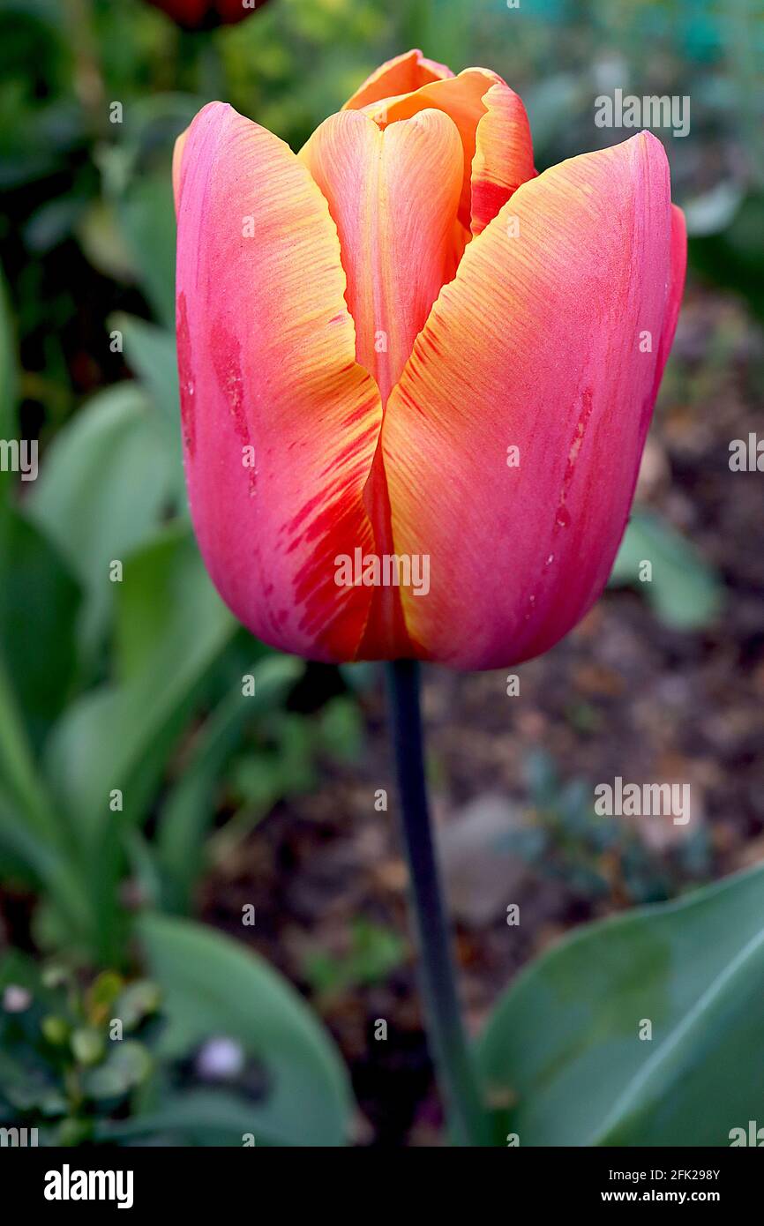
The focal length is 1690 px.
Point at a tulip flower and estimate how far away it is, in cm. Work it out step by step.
Pixel: (417, 398)
Opposite edges: (417, 52), (461, 1140)
Size in the image = sqrt((461 - 417)**2 + (1140 - 52)**2) = 1089 px
True size ~ 11.8 cm
Distance from the camera = focal length * true size / size in the image = 1690 * 11.8 / 1089 = 18.3 cm
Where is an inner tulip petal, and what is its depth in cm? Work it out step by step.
Pixel: (389, 223)
Opposite edges: (384, 402), (386, 128)
Size in the image = sqrt((386 - 384)**2 + (402 - 128)**2) = 274 px
True size ~ 2.9 cm
Distance from the camera = focal length * true size / size in the image = 1690 * 2.9 / 274 = 17.9 cm
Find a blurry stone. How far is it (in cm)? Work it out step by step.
Pixel: (481, 860)
Opposite edges: (476, 927), (486, 794)
Size in the image = sqrt((486 - 476)**2 + (927 - 794)**2) = 133 px
True size ~ 3.0 cm
Distance from the camera = focal length * true size / size in the image = 1690 * 3.0 / 133 = 38.1 cm
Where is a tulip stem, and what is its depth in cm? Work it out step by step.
Pixel: (431, 914)
Opposite edges: (395, 663), (465, 1141)
Size in the image = sqrt((465 - 395)**2 + (1141 - 663)**2) = 483 px
True size ~ 6.5 cm
Distance from the camera = focal length * true size / size in the image = 1690 * 6.5 / 483 = 22.7 cm
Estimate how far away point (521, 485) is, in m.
0.18
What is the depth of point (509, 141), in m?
0.18
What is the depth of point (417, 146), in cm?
17.9
